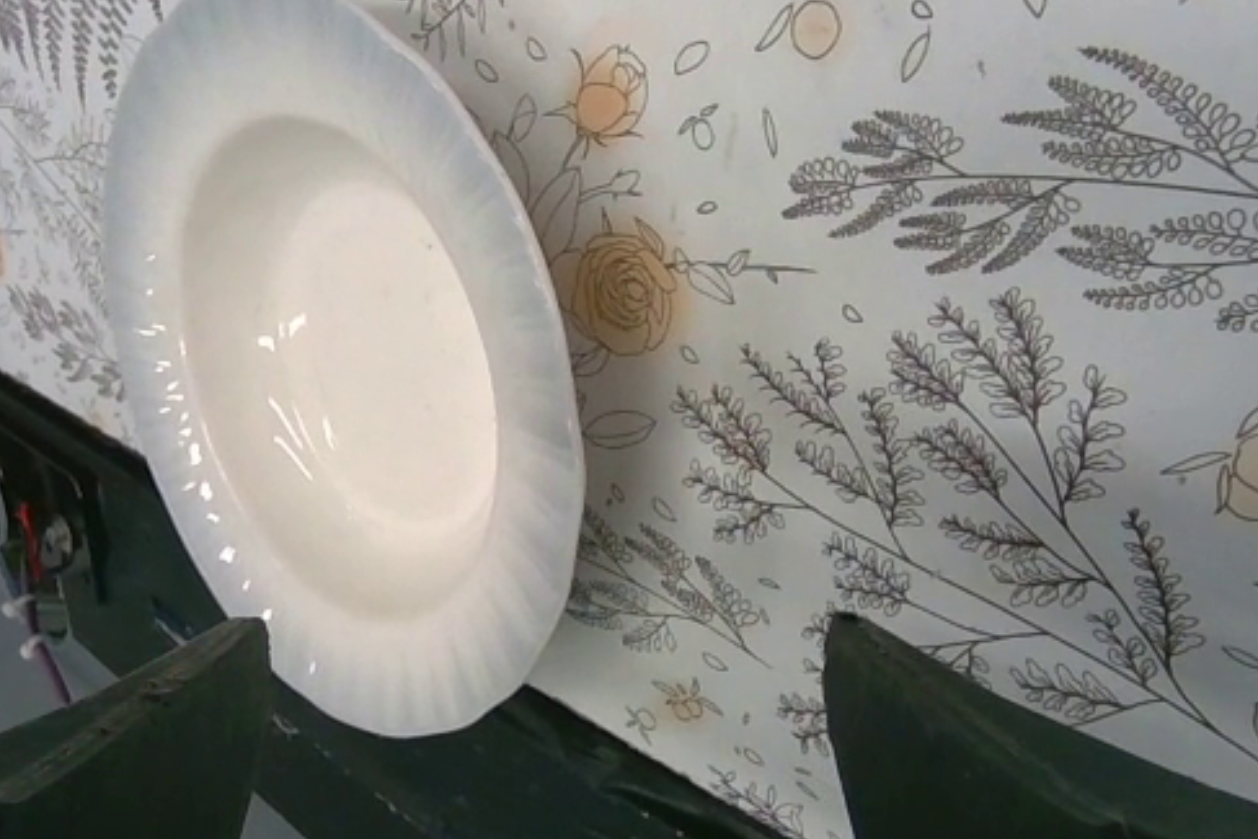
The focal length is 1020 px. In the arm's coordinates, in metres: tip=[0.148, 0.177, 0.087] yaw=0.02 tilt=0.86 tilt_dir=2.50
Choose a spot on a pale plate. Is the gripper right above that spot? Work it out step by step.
Pale plate: pixel (334, 313)
Spot straight below the gripper: (810, 497)
Gap right in the picture ≈ -0.138 m
Gap up in the picture ≈ 0.020 m
Picture right, in the arm's axes = (cos(yaw), sin(yaw)) = (cos(0.02), sin(0.02)) = (1.000, 0.020)
Picture up, in the arm's axes = (-sin(yaw), cos(yaw)) = (-0.020, 1.000)
Move = gap right * picture right + gap up * picture up = -0.138 * (1.000, 0.020) + 0.020 * (-0.020, 1.000) = (-0.138, 0.017) m
Goal = tip + move = (0.148, 0.177) + (-0.138, 0.017) = (0.010, 0.194) m
Distance to move = sqrt((-0.138)^2 + 0.017^2) = 0.139 m
Lined up (within 0.02 m)? 0.139 >= 0.02, so no
